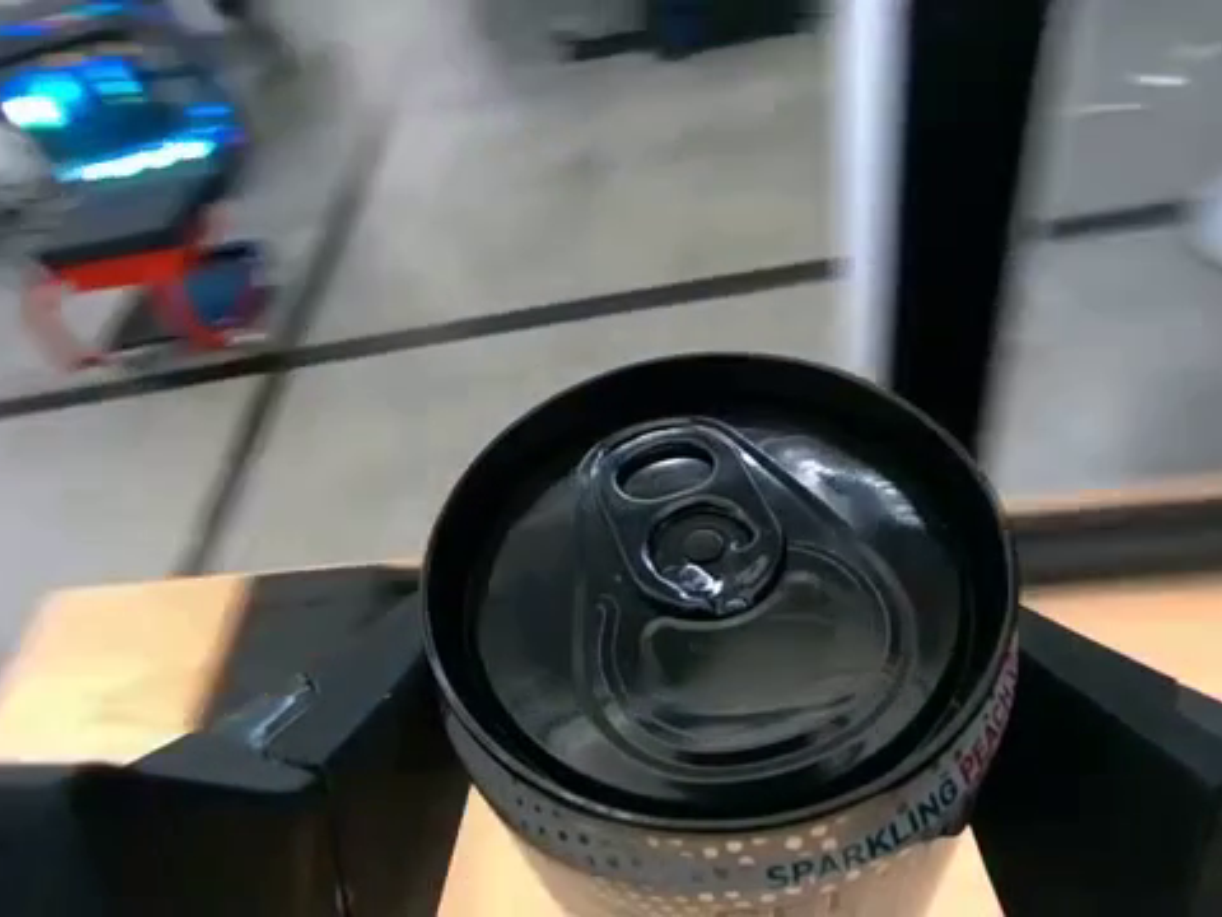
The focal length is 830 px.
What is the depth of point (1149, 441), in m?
1.322
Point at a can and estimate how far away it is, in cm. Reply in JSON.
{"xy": [719, 589], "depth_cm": 7.7}
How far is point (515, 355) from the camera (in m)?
1.723
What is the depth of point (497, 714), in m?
0.077
